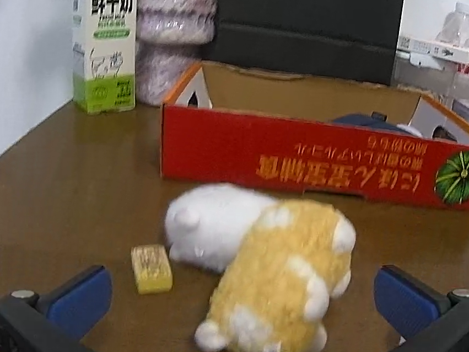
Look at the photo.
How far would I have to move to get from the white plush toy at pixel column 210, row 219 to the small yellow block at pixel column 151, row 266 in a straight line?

46 mm.

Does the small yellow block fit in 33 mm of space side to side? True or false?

True.

